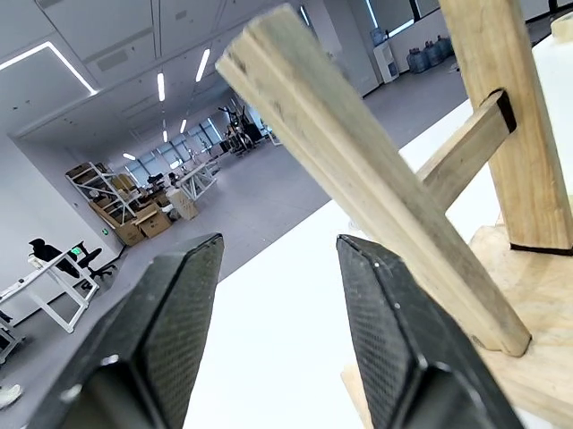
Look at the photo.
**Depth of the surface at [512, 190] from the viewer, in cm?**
The camera is 19 centimetres from the surface at [512, 190].

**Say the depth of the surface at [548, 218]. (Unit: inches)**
Around 7 inches.

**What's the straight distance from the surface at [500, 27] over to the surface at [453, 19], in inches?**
Around 1 inch.

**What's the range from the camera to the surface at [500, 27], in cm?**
16 centimetres or so.

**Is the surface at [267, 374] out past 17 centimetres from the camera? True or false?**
True.

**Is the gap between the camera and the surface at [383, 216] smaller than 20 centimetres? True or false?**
True.

